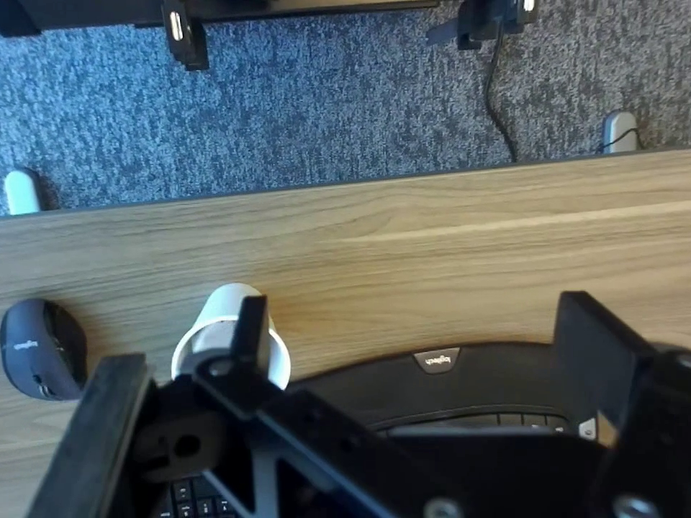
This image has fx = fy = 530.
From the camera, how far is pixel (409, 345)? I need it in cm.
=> 53.5
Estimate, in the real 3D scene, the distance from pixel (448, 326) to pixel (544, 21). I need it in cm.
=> 94.9
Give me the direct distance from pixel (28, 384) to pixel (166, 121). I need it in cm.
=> 79.9
